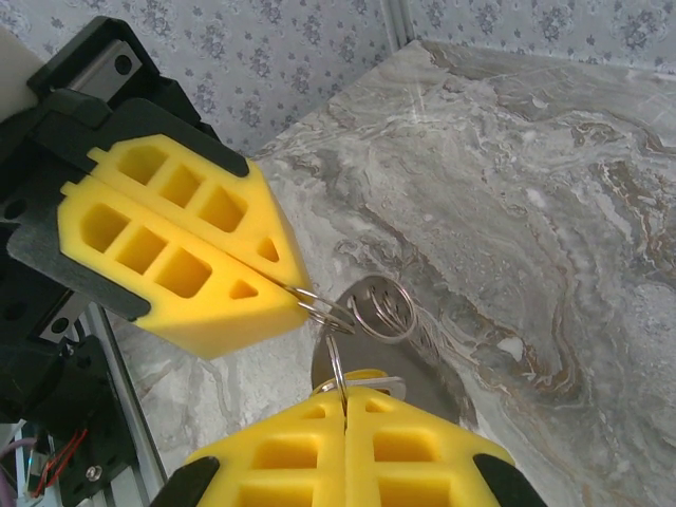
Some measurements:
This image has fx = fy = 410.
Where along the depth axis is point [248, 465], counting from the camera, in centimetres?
6.4 centimetres.
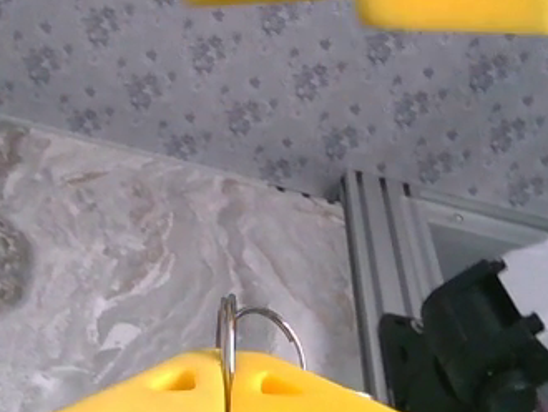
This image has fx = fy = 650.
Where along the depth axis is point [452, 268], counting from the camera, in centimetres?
70.6 centimetres.
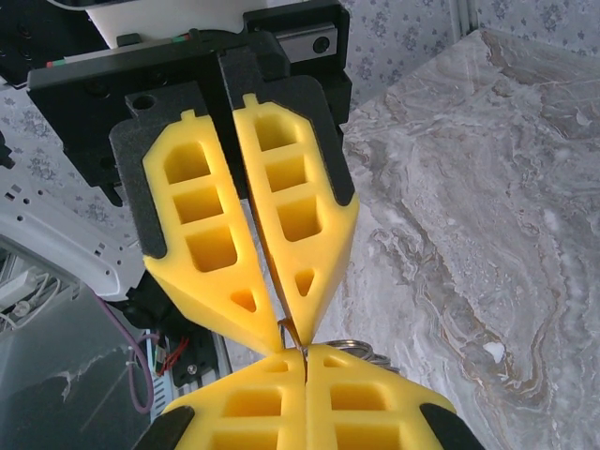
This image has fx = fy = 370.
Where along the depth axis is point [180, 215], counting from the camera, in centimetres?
9.6 centimetres.
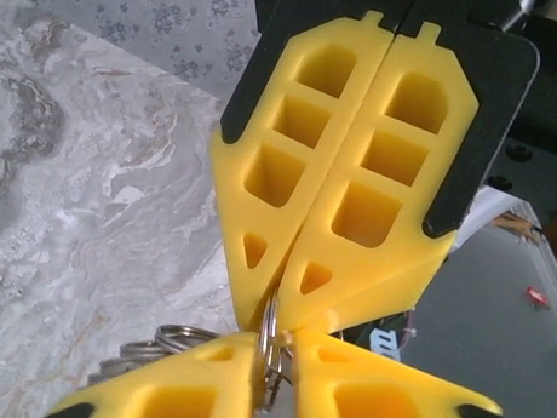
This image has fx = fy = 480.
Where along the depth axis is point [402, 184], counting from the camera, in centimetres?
8.6 centimetres.
